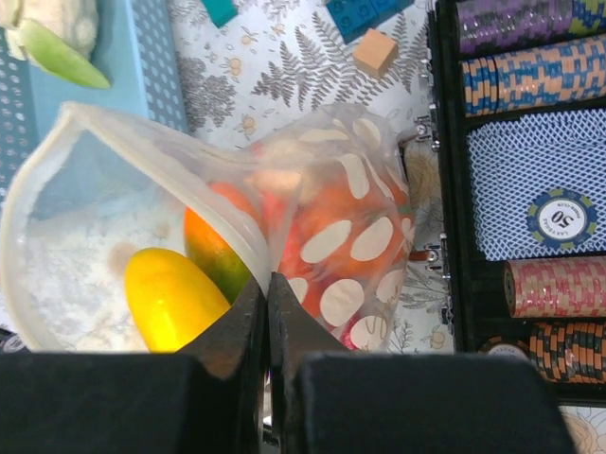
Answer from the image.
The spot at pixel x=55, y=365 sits 1.3 inches from the camera.
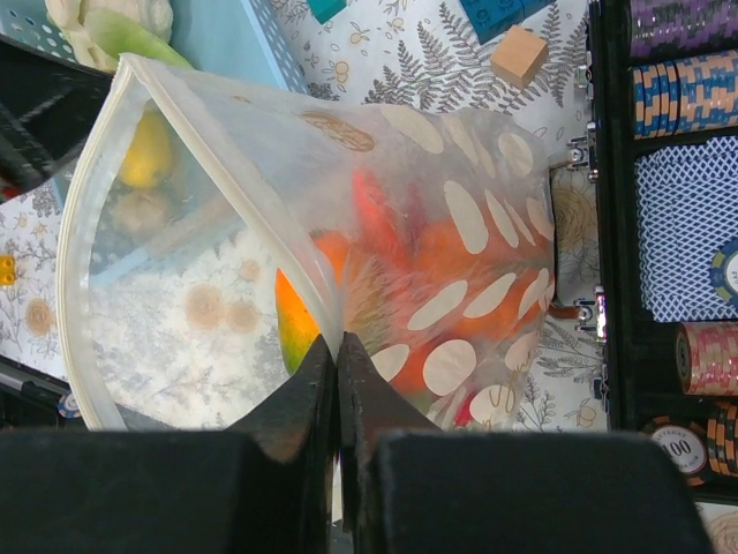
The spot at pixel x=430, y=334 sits 7.1 inches from the camera.
